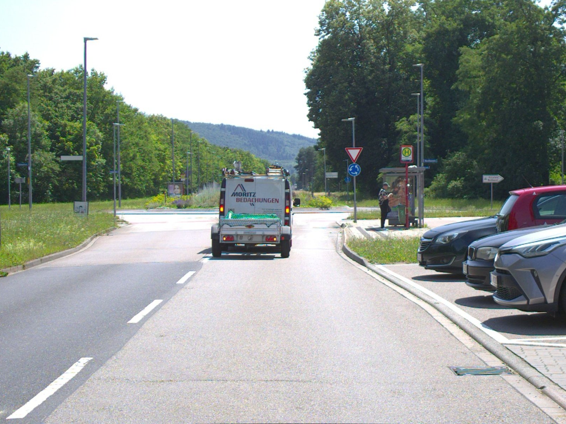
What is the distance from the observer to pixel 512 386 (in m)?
9.75

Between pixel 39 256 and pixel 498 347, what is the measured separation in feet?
56.7

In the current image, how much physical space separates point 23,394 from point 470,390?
3473 mm

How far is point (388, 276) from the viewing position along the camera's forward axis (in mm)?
21830

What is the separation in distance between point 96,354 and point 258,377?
217cm

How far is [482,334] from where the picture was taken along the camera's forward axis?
1283cm

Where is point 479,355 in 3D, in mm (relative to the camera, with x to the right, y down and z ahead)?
(1858, 1349, 11460)

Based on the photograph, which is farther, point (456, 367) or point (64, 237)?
point (64, 237)

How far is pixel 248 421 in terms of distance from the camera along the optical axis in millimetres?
8095

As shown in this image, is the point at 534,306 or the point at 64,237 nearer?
the point at 534,306

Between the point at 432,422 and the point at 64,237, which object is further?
the point at 64,237

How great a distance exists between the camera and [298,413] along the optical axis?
8.32m

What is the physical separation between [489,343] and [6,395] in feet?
16.5

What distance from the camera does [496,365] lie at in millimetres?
10851

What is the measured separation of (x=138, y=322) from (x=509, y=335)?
14.6 ft

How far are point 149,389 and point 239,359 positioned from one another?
186 centimetres

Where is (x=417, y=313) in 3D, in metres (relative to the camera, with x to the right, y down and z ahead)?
(1.69, 1.27, 15.19)

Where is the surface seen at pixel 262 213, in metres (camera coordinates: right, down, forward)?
(-0.51, 0.03, 30.36)

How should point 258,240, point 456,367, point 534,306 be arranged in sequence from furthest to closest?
point 258,240
point 534,306
point 456,367

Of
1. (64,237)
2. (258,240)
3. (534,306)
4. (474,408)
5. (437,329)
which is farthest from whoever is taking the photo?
(64,237)

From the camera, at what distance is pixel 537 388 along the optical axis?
9.56 meters

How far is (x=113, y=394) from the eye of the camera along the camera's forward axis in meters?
9.27

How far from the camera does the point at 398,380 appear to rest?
10.1 meters
